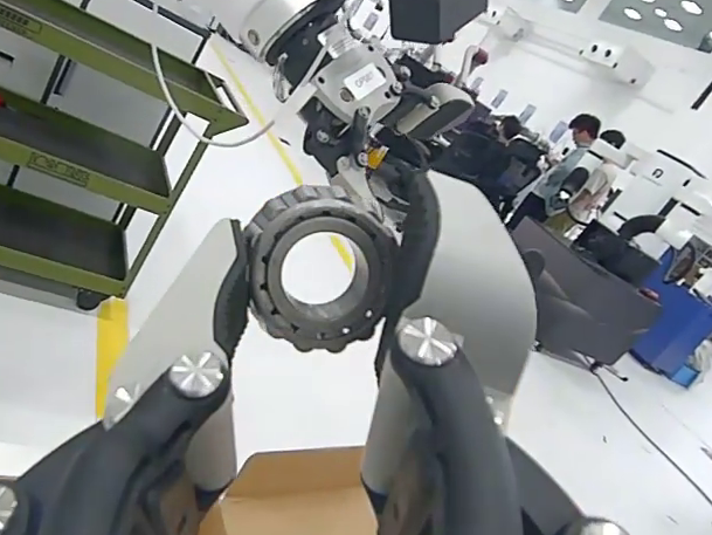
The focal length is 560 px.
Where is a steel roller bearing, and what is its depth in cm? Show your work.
Location: (304, 212)
Opposite edges: (320, 186), (320, 349)
Size in pixels = 349 - 186 = 163 px
Actual size ~ 3.7 cm
Depth = focal length * actual size / size in pixels = 560 * 3.7 / 163 = 12.7 cm
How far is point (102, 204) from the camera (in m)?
1.770
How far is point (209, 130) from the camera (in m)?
1.411
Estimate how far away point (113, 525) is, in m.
0.067
